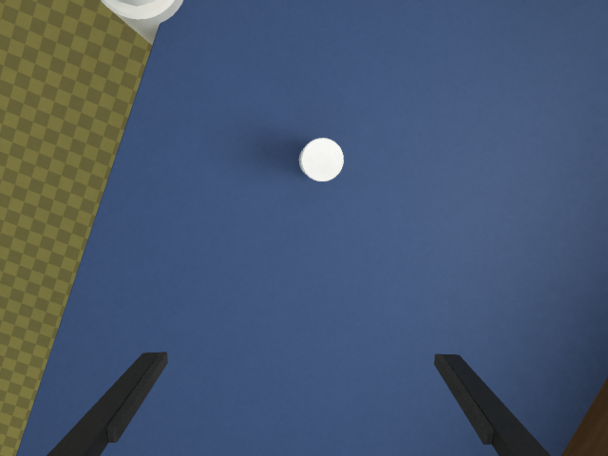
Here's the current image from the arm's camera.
[INFO] the cylinder @ (x=321, y=160)/the surface at (x=503, y=286) farther from lens: the surface at (x=503, y=286)
[INFO] point-to-point distance the surface at (x=503, y=286)–the cylinder @ (x=321, y=160): 10.9 inches
[INFO] sensor-to-surface at (x=549, y=338) distance: 18.0 inches
